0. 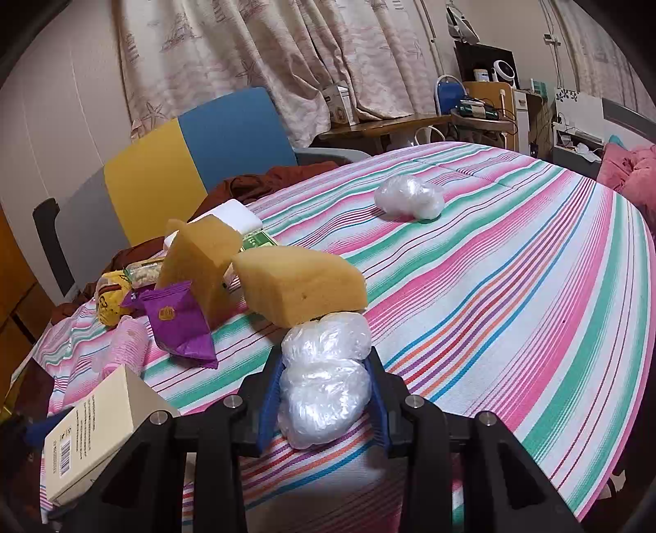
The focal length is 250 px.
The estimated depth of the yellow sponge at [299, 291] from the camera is 128 mm.
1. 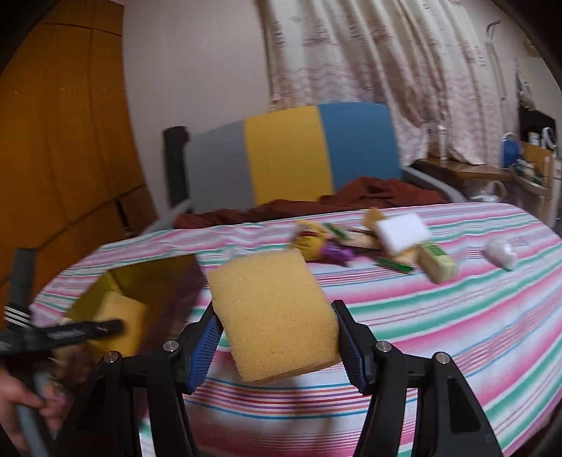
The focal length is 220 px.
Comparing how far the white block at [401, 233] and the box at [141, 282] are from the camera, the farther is the box.
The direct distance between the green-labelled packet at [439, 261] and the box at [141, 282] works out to 533 mm.
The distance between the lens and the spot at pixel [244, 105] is 1095 mm.
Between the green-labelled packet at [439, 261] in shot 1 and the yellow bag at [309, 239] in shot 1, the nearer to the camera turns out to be the green-labelled packet.
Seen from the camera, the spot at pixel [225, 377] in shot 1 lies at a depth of 187 mm.
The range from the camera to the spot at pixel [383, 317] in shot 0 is 149 mm.
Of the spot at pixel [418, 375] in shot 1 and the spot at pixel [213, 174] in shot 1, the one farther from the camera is the spot at pixel [213, 174] in shot 1.
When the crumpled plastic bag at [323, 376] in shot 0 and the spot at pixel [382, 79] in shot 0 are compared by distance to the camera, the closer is the crumpled plastic bag at [323, 376] in shot 0.
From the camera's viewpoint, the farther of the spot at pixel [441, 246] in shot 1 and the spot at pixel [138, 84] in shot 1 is the spot at pixel [138, 84] in shot 1.
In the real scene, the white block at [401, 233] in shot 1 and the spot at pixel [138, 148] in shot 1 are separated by 1704 mm, point to point.
